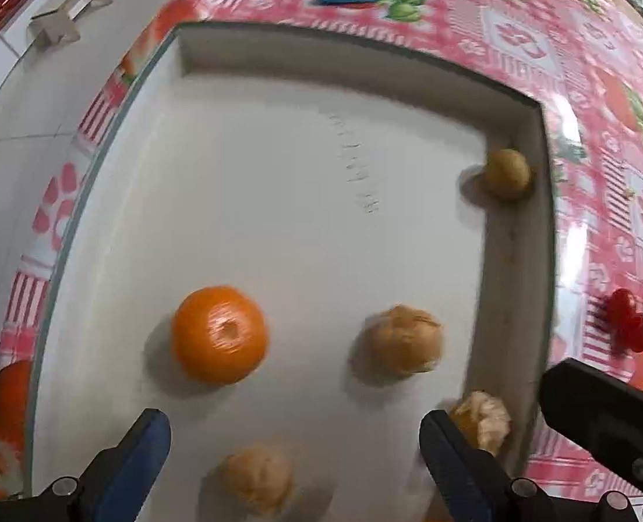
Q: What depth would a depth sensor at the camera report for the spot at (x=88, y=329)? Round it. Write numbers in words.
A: Fifteen centimetres.
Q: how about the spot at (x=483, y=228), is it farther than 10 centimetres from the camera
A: Yes.
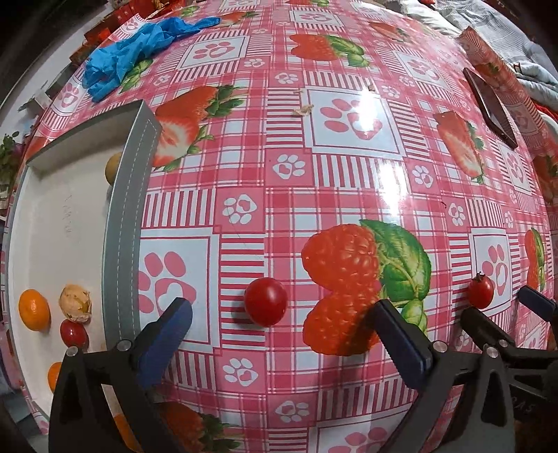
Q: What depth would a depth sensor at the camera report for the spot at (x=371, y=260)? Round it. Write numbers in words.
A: Twelve centimetres.
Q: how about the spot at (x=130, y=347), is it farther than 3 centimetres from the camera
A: Yes.
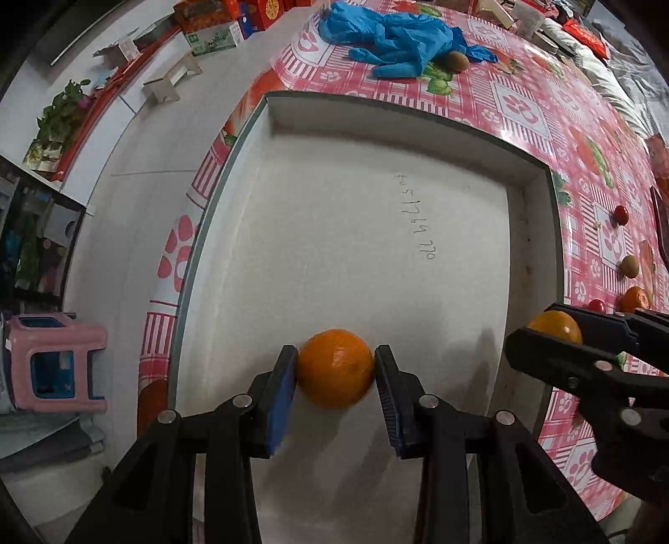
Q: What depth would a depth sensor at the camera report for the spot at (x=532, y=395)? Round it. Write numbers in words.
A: Twelve centimetres.
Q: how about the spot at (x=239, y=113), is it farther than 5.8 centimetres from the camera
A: Yes.
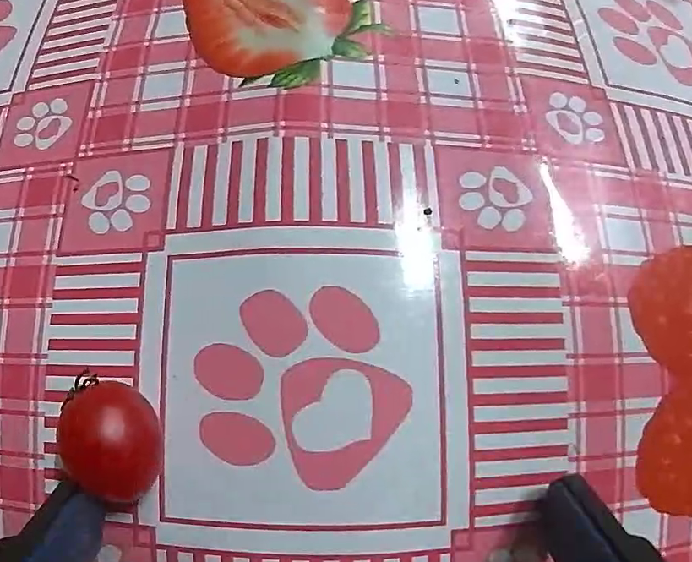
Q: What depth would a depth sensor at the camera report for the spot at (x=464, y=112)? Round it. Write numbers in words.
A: Fourteen centimetres.
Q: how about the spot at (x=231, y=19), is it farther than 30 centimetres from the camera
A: No.
